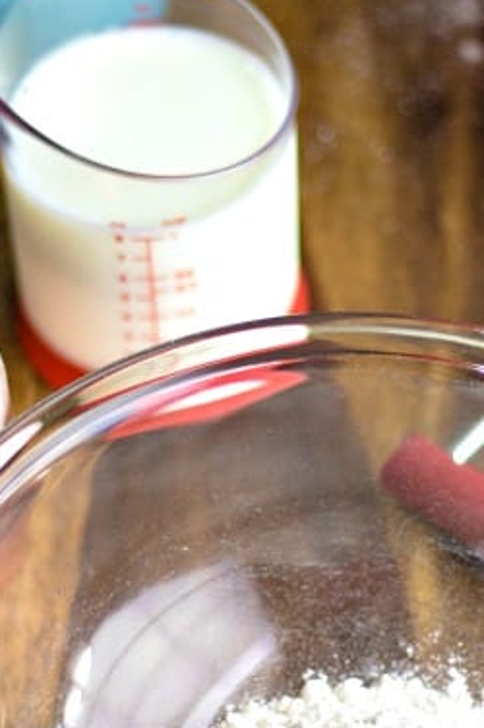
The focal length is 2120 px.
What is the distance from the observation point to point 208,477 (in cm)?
78

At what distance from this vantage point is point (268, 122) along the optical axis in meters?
0.85

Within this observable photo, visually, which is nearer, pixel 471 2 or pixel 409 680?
pixel 409 680

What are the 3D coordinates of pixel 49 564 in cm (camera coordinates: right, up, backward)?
(-7, -7, -75)

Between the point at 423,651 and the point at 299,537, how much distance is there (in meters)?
0.06

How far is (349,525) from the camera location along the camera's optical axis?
0.79 m

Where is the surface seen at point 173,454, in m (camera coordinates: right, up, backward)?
(-0.03, -0.03, -0.77)

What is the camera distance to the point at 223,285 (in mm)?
838

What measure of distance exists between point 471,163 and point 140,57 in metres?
0.17

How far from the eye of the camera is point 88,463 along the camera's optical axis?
2.49 ft

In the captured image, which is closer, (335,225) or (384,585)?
(384,585)

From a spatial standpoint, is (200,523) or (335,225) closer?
(200,523)

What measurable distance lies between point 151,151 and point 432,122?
0.19m

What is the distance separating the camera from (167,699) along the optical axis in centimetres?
75

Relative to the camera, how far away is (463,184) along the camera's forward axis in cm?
95

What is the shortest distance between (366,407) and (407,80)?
10.4 inches

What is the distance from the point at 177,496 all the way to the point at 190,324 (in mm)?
99

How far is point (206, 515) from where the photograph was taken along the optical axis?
0.78 metres

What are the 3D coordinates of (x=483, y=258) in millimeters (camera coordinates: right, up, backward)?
(105, 46, -927)

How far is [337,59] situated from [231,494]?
30 centimetres

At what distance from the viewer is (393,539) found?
0.78m
